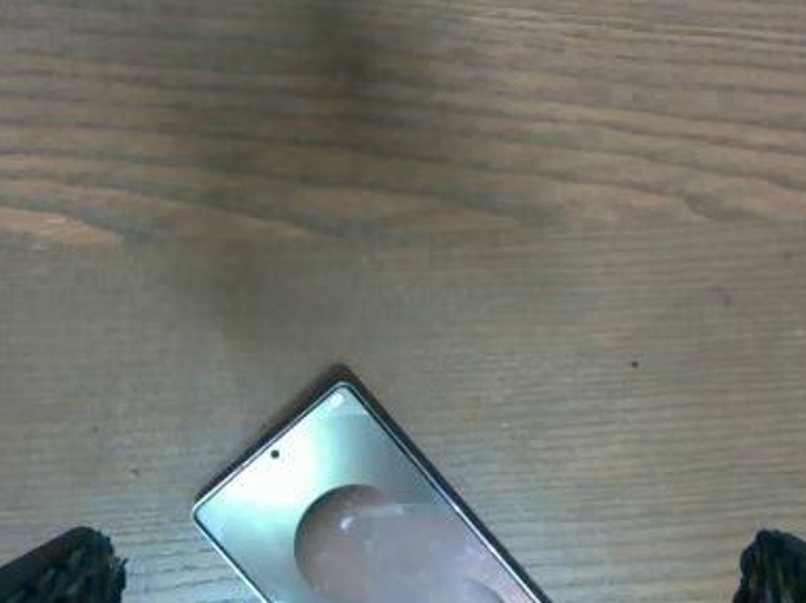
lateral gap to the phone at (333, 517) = left by 0.04 m
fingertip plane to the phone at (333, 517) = 0.13 m
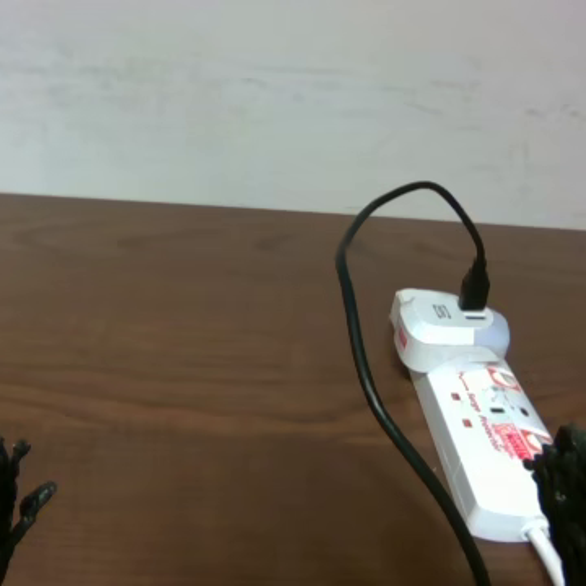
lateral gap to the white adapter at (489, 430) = right by 0.13 m
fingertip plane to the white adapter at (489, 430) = 0.18 m
